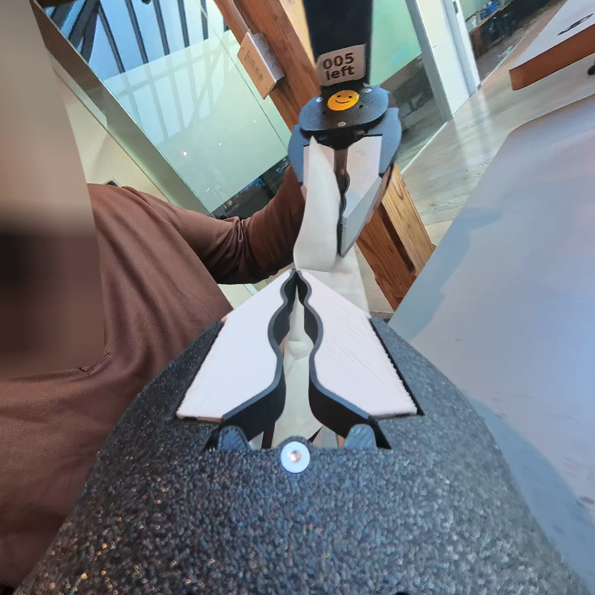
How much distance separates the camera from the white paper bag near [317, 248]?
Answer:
16.2 cm, roughly.
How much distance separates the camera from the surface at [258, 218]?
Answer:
42.5 cm, roughly.
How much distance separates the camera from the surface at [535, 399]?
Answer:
14.2 cm, roughly.
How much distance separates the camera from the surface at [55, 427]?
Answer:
21.5 cm, roughly.
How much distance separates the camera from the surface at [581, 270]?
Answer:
18.1 cm, roughly.
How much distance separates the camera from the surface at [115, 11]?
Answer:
223.2 cm, roughly.
